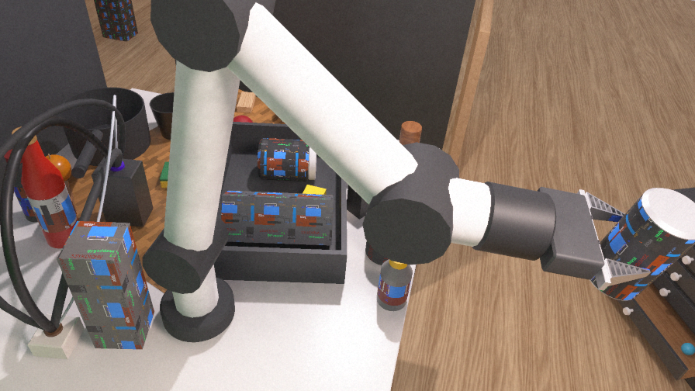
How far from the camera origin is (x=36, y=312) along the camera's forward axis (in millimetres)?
729

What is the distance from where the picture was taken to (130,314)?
75.5 centimetres

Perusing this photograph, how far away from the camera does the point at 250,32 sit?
1.611 ft

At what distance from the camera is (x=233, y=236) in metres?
0.939

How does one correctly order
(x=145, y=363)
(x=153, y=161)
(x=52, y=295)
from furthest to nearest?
(x=153, y=161)
(x=52, y=295)
(x=145, y=363)

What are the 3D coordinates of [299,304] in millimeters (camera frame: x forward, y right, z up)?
(896, -80, -183)

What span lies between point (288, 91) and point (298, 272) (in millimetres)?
474

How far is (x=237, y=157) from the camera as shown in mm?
1184

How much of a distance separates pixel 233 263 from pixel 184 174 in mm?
304

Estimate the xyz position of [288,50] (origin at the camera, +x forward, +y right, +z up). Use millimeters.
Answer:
(500, -56, 136)

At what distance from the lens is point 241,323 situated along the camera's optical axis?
33.90 inches

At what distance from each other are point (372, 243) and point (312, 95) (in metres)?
0.158

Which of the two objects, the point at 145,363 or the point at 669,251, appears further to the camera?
the point at 145,363

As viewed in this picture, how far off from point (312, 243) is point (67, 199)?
0.427m

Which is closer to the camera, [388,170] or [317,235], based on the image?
[388,170]

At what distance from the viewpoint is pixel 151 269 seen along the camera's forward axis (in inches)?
29.15

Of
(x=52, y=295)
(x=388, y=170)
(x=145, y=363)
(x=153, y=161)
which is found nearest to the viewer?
(x=388, y=170)

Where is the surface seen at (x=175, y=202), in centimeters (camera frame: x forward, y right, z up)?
(66.4, -21.4, -0.9)

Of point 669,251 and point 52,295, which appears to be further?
point 52,295

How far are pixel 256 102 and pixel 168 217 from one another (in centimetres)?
72.7

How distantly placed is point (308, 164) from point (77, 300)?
0.500 m

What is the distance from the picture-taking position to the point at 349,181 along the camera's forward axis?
1.745 feet

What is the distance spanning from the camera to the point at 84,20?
4.196 feet
